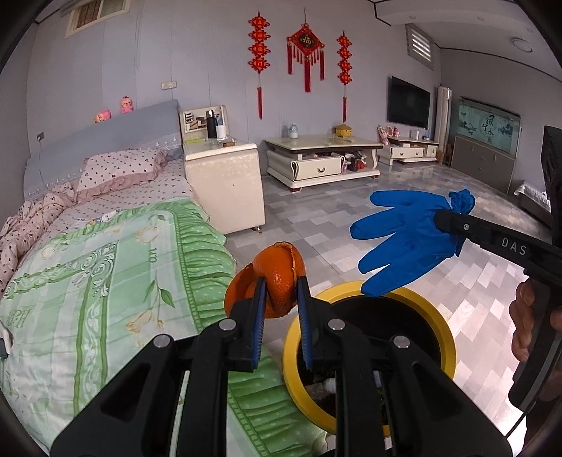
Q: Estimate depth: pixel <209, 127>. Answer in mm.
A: 1690 millimetres
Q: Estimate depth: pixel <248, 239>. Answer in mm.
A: 1441 millimetres
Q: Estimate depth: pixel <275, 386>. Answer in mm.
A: 250 millimetres
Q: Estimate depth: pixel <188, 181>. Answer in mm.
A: 1153 millimetres
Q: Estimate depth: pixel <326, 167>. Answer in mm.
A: 2107 millimetres
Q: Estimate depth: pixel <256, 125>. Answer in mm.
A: 2261 millimetres
